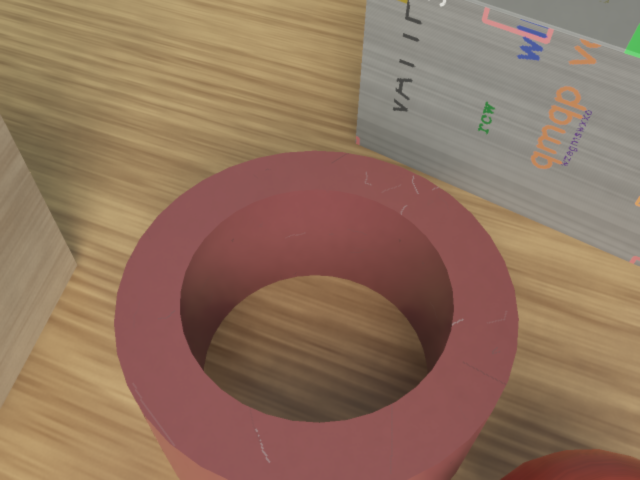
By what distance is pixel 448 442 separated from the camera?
149mm

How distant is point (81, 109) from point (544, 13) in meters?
0.205

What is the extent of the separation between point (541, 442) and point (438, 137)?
0.391ft

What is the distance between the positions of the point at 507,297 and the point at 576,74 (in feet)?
0.260

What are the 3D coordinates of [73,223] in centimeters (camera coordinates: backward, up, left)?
(-24.9, 0.7, 9.8)

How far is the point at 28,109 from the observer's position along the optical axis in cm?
29.1

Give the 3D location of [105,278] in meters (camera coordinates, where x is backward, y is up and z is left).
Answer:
(-0.234, -0.014, 0.080)

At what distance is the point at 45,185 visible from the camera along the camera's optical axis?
262 mm

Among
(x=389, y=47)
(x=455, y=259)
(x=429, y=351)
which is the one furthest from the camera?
(x=389, y=47)

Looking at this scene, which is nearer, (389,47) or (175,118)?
(389,47)

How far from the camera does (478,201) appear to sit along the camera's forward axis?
0.259 meters

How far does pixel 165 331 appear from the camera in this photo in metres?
0.166

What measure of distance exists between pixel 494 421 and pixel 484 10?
0.133 meters

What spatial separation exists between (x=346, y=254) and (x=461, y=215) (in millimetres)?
47

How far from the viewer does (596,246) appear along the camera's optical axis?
244 mm

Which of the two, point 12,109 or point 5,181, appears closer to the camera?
point 5,181

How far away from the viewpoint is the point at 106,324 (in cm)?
22.2

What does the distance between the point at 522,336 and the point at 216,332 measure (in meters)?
0.108

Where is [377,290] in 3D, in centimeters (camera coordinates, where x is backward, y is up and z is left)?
(-23.0, -1.9, -2.1)

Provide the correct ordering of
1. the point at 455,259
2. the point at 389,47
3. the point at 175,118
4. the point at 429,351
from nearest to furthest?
1. the point at 455,259
2. the point at 429,351
3. the point at 389,47
4. the point at 175,118

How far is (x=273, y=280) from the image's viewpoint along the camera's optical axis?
0.232 metres

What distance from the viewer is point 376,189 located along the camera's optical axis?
198 millimetres
